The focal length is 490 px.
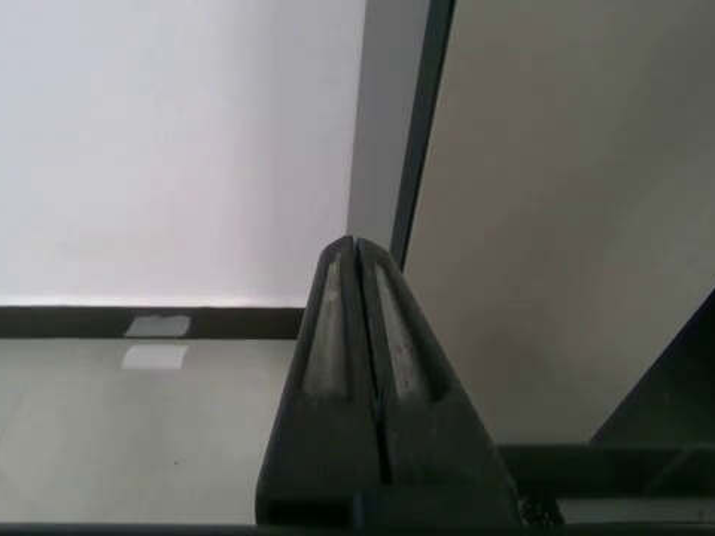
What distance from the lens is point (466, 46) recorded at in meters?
0.178

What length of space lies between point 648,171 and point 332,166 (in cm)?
26.9

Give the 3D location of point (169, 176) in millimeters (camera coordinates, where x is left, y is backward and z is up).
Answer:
(172, -431, 83)

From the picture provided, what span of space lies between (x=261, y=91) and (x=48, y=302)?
35.1cm

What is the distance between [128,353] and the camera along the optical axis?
0.536m

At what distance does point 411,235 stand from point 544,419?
0.214m

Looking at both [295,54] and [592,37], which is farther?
[295,54]

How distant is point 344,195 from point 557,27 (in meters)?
0.300

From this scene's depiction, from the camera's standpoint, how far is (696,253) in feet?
0.859

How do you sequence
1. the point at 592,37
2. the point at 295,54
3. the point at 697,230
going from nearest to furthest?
the point at 592,37, the point at 697,230, the point at 295,54

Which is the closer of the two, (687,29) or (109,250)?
(687,29)

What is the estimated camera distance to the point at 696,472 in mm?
442

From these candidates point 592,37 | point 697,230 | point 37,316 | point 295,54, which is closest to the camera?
point 592,37

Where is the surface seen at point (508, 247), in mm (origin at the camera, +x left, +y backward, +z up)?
(-74, -247, 10)

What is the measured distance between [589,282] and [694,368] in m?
0.259

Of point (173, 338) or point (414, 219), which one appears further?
point (173, 338)

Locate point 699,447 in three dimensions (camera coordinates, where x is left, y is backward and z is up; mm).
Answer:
(-267, -400, -141)

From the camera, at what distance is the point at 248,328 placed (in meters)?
0.559

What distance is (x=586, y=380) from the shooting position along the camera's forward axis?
33.5 centimetres

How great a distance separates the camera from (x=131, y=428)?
18.70 inches

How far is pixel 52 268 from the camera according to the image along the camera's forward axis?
49.1 centimetres

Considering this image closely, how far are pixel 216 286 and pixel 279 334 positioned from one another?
0.308ft

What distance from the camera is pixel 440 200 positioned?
222 mm
